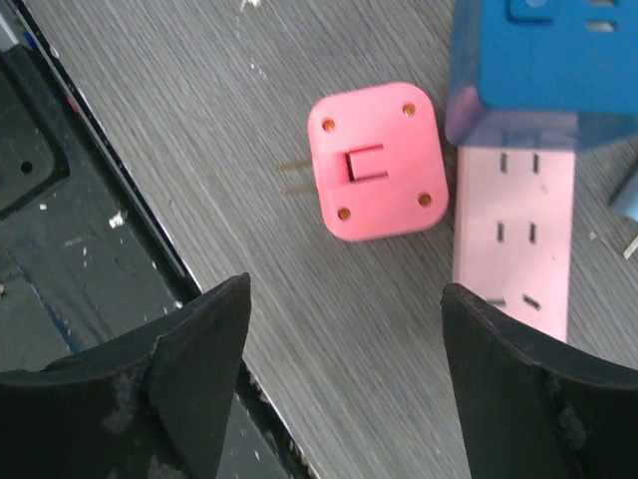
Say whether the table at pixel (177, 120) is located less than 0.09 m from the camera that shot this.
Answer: no
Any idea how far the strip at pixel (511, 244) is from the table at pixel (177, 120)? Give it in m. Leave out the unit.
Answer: 0.167
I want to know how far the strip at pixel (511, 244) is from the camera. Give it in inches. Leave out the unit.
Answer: 6.6
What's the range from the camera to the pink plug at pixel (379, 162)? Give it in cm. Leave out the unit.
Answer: 18.7
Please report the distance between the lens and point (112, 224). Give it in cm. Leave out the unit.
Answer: 22.3
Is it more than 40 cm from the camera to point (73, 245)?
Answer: no
